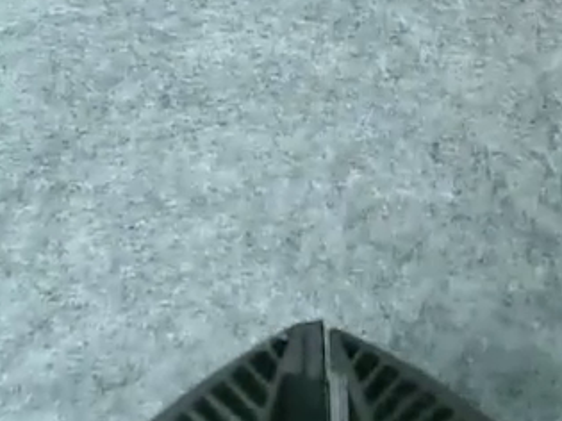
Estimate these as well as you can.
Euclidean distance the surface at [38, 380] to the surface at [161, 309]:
3.0 cm.
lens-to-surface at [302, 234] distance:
20.2 cm.
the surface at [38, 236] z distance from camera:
20.6 cm.
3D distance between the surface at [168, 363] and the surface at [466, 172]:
9.0 cm.
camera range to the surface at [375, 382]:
11.3 cm.
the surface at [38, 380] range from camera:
18.8 cm.
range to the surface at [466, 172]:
21.0 cm.
